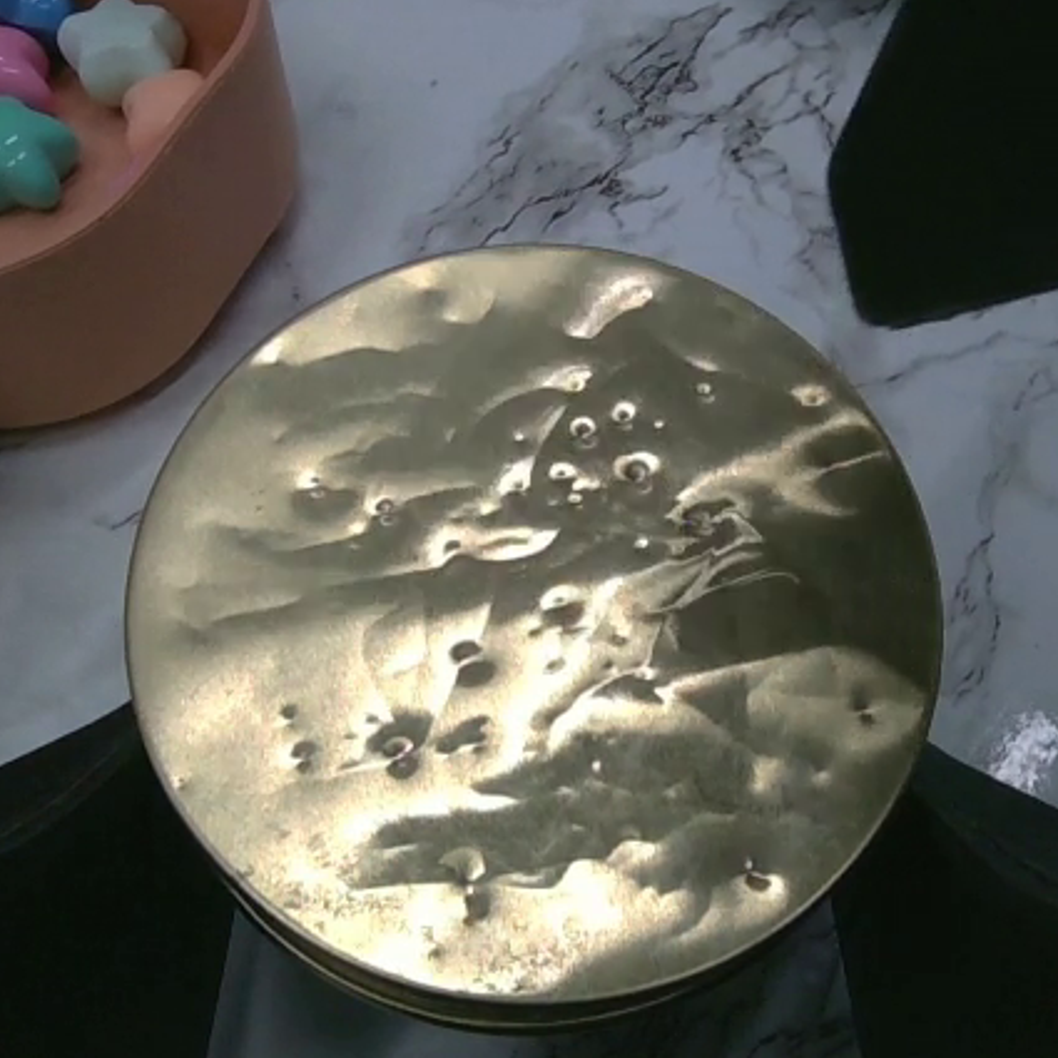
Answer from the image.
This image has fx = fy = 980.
Question: Planning a pinch grasp: is the gold lid at <533, 601> narrower than the 19 centimeters finger gap? (yes/no)
Answer: Yes.

Question: Estimate the camera's range to the gold lid at <533, 601>.
Answer: ~9.6 centimeters.

